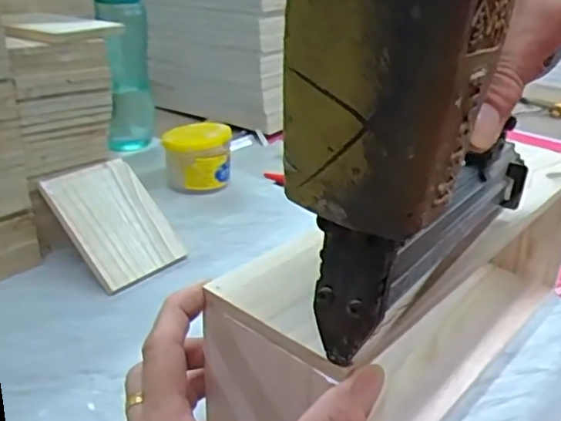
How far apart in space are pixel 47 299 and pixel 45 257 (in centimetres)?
7.6

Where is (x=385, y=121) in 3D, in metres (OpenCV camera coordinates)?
(0.032, -0.027, 0.177)

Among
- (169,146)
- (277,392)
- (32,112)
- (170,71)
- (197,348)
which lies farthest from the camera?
(170,71)

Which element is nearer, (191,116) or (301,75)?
(301,75)

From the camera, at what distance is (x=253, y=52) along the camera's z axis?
0.900 m

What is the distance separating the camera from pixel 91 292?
500 millimetres

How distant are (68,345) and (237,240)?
208 millimetres

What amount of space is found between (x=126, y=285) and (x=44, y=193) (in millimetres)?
114

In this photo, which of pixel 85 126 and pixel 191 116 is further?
pixel 191 116

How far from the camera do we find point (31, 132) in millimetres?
507

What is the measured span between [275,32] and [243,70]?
0.082 metres

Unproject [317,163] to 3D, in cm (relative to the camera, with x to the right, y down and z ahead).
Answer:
(1.2, -1.5, 19.6)

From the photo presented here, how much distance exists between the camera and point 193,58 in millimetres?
1003

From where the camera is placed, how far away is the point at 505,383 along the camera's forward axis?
42.2cm

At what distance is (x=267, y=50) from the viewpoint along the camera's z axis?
2.903 ft

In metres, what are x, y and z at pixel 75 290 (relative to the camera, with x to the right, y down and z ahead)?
(-0.173, 0.067, 0.500)

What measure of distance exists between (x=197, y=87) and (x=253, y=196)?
1.280 feet

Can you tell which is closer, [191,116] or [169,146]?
[169,146]

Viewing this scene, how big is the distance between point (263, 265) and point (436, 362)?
182 mm

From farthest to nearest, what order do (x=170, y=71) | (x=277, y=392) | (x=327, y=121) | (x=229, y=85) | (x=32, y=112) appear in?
(x=170, y=71)
(x=229, y=85)
(x=32, y=112)
(x=277, y=392)
(x=327, y=121)

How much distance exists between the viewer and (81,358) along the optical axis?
42.8 centimetres

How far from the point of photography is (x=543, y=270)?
520mm

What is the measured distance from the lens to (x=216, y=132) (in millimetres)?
686
